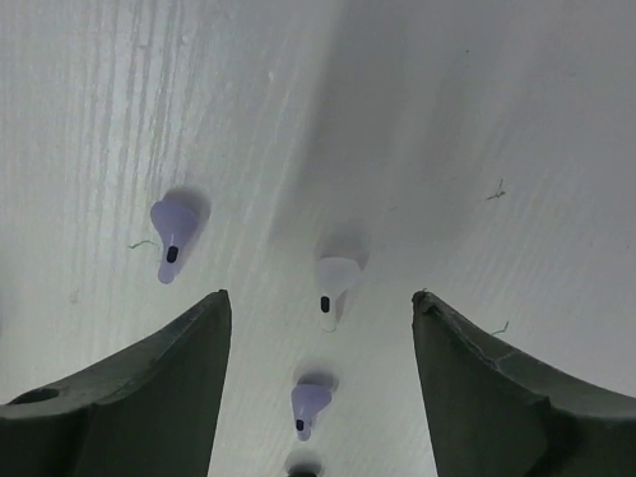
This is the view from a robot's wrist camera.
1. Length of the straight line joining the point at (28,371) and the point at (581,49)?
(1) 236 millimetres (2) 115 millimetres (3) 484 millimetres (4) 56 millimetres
(1)
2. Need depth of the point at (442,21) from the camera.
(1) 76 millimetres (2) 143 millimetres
(2)
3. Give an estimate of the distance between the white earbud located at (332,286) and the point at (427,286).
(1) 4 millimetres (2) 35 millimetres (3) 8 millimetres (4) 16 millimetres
(2)
